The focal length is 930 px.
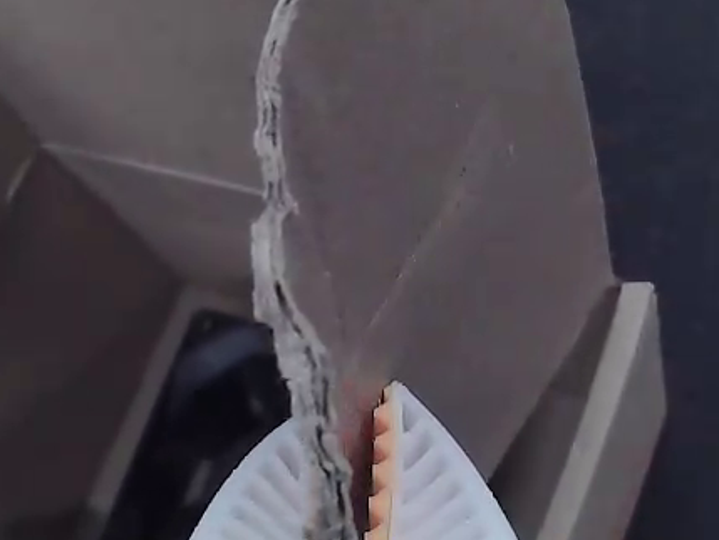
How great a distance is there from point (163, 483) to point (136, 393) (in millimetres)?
46

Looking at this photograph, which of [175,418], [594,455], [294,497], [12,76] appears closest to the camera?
[294,497]

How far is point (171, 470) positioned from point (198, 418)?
0.018 meters

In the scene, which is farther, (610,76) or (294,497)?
(610,76)

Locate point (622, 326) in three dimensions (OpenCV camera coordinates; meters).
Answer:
(0.053, 0.011, 0.178)

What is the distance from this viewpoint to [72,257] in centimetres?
27.4

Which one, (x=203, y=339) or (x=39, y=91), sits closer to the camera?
(x=39, y=91)

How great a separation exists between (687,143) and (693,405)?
0.297ft

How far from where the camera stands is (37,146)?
25.5 cm

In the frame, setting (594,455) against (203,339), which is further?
(203,339)

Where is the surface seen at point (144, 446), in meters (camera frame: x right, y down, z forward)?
(-0.066, 0.055, 0.276)

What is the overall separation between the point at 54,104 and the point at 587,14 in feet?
0.651

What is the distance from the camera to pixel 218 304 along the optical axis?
1.038 ft

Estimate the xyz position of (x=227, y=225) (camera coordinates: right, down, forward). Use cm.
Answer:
(-3.8, -1.3, 26.2)

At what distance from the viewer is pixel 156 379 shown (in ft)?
1.013

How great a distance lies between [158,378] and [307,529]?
201 mm

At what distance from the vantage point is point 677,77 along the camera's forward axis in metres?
0.299

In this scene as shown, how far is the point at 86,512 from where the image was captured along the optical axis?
0.962 ft

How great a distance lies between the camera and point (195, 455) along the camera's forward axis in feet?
0.894

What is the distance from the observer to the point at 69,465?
0.933 feet

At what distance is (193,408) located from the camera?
0.277m

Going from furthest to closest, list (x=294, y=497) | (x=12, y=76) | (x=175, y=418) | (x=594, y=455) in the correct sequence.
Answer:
1. (x=175, y=418)
2. (x=12, y=76)
3. (x=594, y=455)
4. (x=294, y=497)

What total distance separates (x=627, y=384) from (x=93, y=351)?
0.179m
